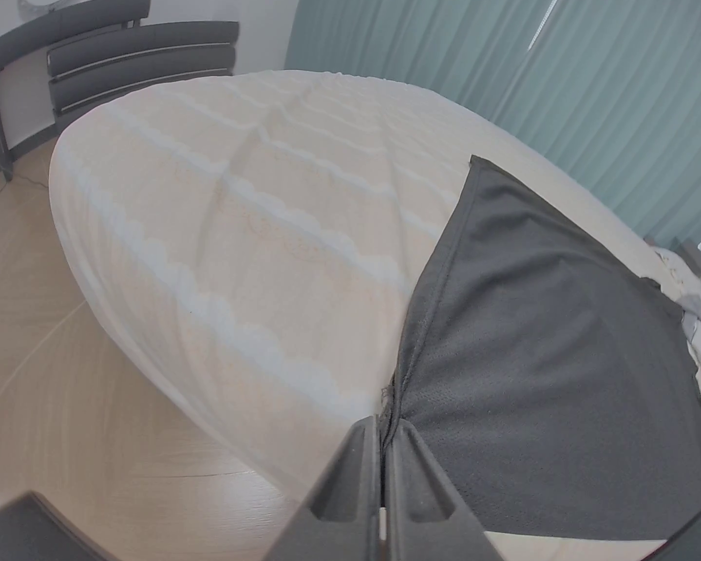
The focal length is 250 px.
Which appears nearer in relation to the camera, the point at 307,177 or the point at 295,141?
the point at 307,177

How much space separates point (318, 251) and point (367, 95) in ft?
1.679

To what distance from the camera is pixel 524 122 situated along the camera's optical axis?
1.134 metres

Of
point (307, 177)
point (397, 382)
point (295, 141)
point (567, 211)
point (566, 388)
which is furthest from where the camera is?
point (567, 211)

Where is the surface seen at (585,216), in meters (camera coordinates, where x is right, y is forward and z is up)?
(0.565, 0.450, 0.167)

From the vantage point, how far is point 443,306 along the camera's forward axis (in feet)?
0.461

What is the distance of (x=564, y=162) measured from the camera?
1112mm

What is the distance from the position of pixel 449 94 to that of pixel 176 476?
1.998 m

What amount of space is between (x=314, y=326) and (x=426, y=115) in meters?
0.616

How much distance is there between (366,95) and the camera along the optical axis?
478 millimetres

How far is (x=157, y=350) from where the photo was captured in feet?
0.428

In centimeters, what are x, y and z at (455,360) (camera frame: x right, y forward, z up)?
(5.5, 12.3, -4.3)

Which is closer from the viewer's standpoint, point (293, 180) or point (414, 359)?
point (414, 359)

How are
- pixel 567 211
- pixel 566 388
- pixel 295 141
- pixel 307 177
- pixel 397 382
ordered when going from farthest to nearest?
pixel 567 211
pixel 295 141
pixel 307 177
pixel 566 388
pixel 397 382

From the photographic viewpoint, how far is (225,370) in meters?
0.109

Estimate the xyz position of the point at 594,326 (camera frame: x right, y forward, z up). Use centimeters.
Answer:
(23.6, 17.6, -4.3)

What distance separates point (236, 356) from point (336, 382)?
1.87 inches

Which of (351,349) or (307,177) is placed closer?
(351,349)

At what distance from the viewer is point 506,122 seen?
1198mm

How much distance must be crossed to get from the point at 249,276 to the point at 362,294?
0.197ft

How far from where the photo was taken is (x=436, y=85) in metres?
1.298

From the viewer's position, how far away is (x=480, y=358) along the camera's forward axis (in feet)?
0.418

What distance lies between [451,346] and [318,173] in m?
0.166
